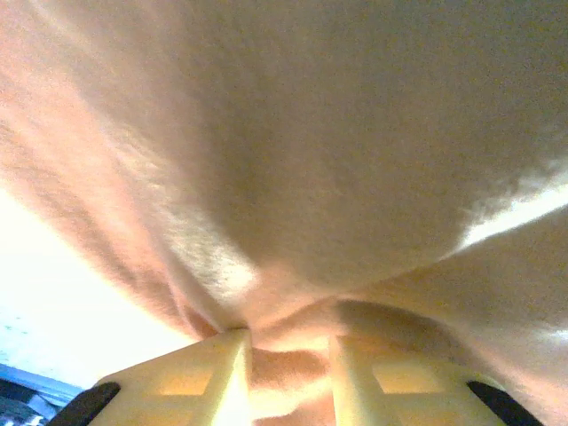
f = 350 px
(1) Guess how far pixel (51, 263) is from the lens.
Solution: The estimated depth of pixel (51, 263) from the camera is 0.115 m.
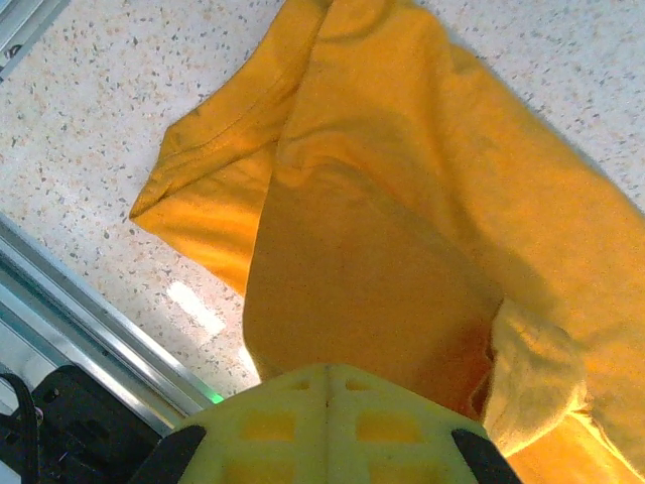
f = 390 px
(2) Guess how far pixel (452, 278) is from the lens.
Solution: The estimated depth of pixel (452, 278) from the camera is 0.215 m.
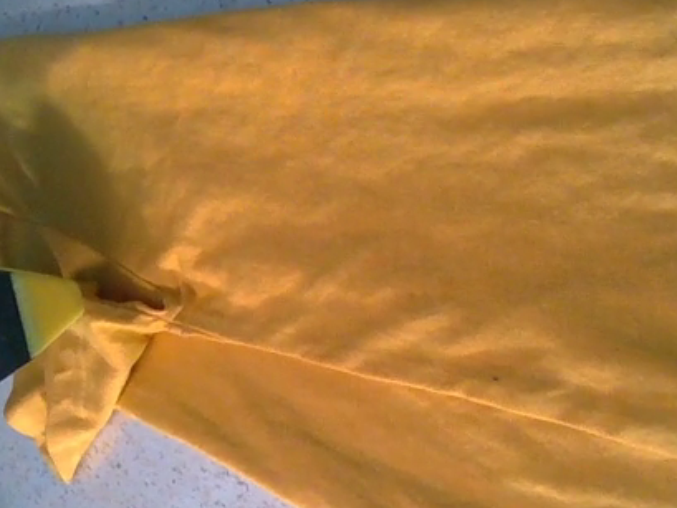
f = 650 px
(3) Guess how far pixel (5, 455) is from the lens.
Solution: The estimated depth of pixel (5, 455) from the camera is 0.424 m.
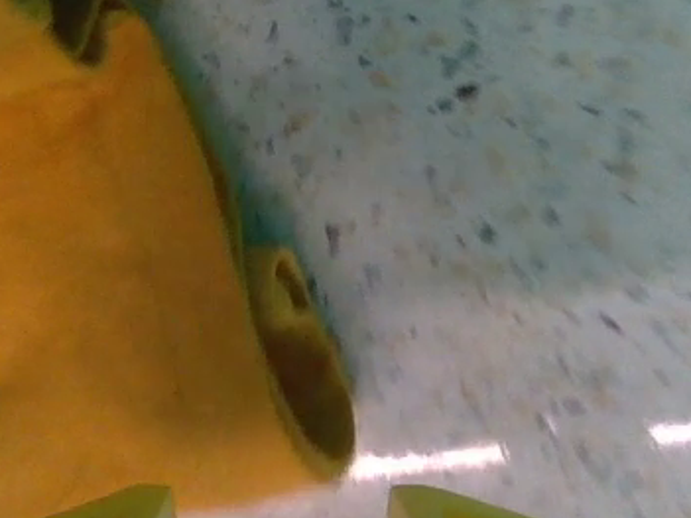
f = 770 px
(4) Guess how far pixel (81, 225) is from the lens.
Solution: The estimated depth of pixel (81, 225) from the camera is 0.111 m.
